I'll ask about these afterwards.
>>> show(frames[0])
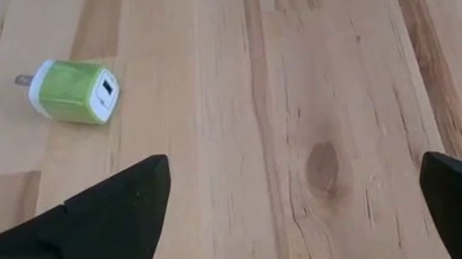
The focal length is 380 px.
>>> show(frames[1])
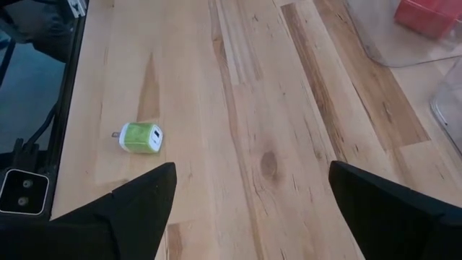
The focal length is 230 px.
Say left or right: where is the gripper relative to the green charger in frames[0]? right
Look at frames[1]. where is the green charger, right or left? left
